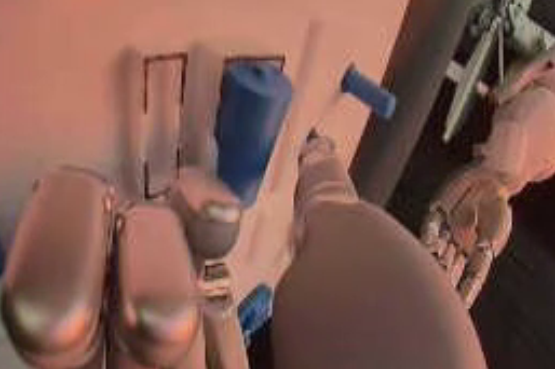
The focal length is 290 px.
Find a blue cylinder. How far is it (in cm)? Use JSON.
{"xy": [249, 126], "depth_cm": 12.6}
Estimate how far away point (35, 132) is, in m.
0.089
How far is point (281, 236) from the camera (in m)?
0.292
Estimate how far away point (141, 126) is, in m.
0.116
